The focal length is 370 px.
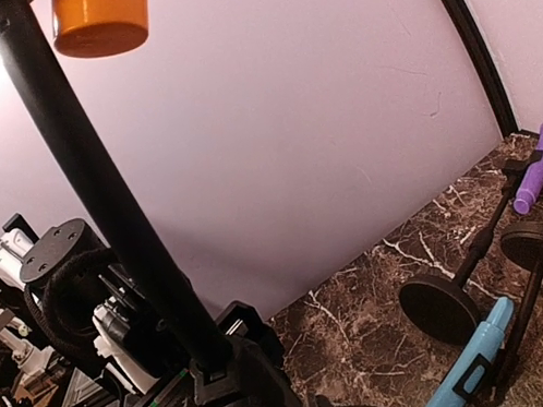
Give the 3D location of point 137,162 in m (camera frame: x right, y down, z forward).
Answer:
(-0.217, -0.069, 0.580)

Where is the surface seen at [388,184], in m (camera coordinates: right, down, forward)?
(0.218, -0.035, 0.672)

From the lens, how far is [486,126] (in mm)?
673

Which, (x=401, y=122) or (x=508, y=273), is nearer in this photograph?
(x=508, y=273)

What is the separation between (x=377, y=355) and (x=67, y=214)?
54.7 centimetres

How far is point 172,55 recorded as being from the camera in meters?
0.537

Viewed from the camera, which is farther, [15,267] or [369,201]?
[369,201]

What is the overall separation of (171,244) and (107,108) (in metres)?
0.258

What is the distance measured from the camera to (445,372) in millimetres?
374

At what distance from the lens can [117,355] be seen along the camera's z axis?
15.4 centimetres

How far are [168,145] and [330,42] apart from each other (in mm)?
316

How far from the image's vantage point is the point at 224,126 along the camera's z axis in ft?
1.930

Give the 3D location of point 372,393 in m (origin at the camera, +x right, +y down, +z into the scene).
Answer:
(0.128, 0.233, 0.412)

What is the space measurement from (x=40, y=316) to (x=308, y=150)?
1.673 ft

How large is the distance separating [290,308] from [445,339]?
307 millimetres

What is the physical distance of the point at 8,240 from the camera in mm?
373

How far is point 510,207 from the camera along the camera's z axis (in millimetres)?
498

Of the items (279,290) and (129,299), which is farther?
(279,290)

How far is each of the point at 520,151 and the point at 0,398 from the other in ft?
3.736

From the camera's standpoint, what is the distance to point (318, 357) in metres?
0.517

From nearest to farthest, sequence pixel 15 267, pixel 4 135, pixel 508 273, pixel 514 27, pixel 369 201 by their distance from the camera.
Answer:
pixel 15 267 → pixel 508 273 → pixel 514 27 → pixel 4 135 → pixel 369 201

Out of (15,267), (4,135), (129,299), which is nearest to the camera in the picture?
(129,299)

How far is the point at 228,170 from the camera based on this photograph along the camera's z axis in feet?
2.008
